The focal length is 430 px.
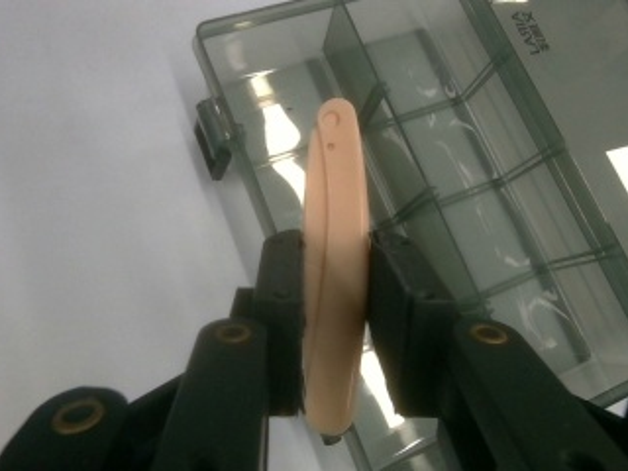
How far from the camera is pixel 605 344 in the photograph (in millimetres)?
195

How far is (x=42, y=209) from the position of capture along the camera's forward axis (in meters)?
0.183

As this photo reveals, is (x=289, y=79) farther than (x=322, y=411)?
Yes

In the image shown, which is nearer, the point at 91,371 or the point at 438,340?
the point at 438,340

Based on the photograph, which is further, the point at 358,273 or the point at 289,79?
the point at 289,79

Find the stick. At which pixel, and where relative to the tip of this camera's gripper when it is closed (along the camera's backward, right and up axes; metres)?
(336,197), offset (0.027, 0.001, 0.014)

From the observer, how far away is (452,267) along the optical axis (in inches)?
6.85

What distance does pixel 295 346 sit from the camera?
0.234 feet

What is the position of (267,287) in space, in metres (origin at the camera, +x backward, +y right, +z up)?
(-0.074, -0.008, -0.009)

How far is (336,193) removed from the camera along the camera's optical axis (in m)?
0.086

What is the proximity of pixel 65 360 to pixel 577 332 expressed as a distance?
23.0 cm

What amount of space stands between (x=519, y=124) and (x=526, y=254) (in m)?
0.062

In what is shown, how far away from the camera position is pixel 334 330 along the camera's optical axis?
0.292 feet

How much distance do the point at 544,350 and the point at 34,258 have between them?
233 mm

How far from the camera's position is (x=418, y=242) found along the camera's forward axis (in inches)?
7.72

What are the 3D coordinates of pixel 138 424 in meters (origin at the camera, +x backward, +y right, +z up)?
(-0.060, -0.025, -0.027)

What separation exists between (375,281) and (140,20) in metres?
0.198

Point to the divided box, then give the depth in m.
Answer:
[511, 165], 0.215 m

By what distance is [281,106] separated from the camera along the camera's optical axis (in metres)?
0.210
